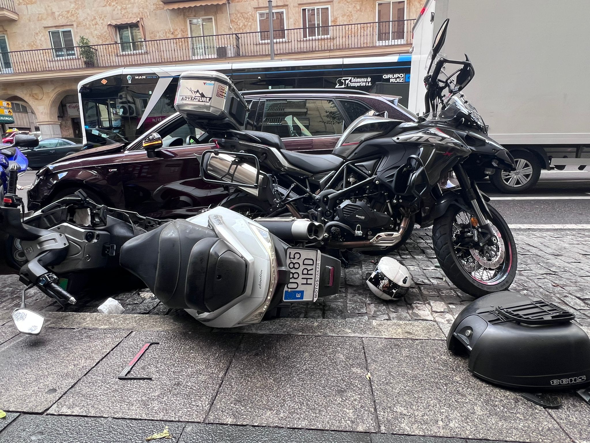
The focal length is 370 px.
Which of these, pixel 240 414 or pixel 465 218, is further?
pixel 465 218

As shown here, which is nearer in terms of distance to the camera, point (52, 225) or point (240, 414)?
point (240, 414)

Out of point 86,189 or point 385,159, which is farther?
point 86,189

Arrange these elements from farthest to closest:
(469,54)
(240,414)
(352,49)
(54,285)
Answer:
(352,49) → (469,54) → (54,285) → (240,414)

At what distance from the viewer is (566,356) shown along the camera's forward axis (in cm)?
182

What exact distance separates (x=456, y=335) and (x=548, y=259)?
258 cm

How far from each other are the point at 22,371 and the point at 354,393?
6.29 feet

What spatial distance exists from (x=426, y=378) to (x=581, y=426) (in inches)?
26.2

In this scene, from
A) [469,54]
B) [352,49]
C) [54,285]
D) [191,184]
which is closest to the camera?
[54,285]

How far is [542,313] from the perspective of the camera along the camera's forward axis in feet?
6.57

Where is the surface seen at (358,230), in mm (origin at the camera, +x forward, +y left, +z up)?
(3137, -538, -79)

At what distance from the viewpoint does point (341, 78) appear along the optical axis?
10758mm

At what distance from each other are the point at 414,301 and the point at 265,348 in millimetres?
1434

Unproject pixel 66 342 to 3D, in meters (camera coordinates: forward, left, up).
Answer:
(2.46, 1.51, -0.80)

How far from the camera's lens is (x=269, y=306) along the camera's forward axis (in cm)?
225

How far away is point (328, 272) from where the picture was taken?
2.61m

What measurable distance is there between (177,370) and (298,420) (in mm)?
791

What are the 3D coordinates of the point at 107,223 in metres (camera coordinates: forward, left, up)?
(3.18, 1.60, -0.02)

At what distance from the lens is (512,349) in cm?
187

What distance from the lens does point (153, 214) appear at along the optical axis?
4730 millimetres

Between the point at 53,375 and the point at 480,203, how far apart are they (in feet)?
10.6

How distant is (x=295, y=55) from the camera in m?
22.9

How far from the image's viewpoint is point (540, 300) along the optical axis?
2193mm
